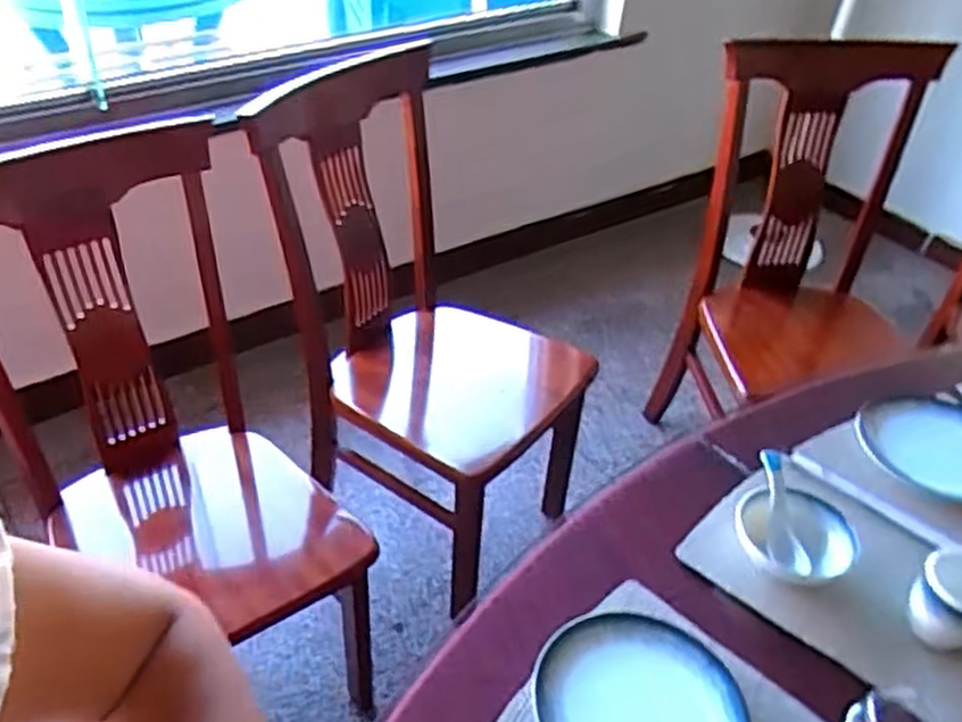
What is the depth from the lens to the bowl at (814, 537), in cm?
83.3
